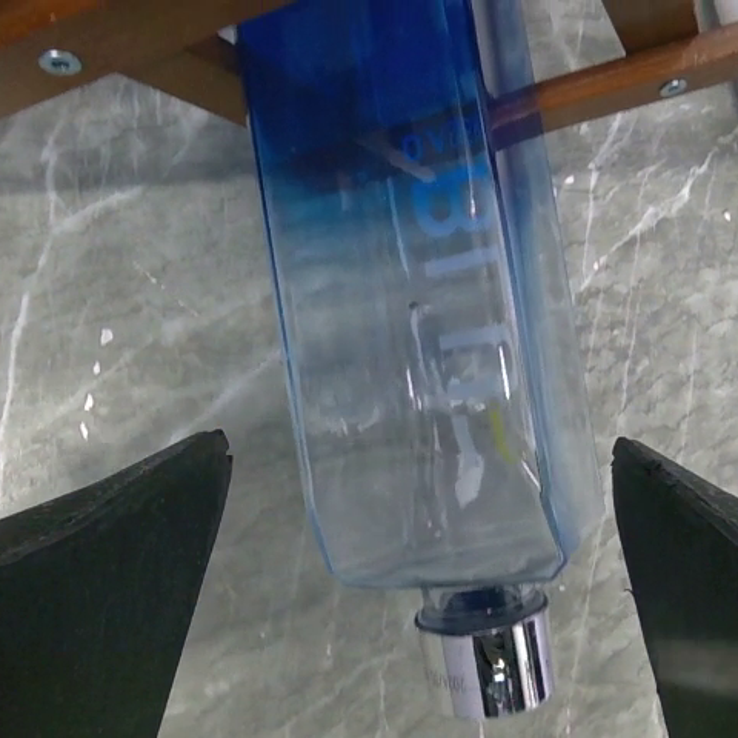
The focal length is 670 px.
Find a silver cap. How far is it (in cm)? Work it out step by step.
Pixel: (486, 664)
Endpoints: (428, 677), (549, 654)
Size in the image = sqrt((549 - 428)^2 + (677 - 654)^2) = 123 px
True size ≈ 2.9 cm
Distance = focal length * true size / size in the image = 670 * 2.9 / 123 = 15.8 cm
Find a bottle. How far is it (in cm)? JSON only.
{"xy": [408, 199], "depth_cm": 14.4}
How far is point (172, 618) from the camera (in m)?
0.120
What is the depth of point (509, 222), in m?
0.143
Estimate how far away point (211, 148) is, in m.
0.221
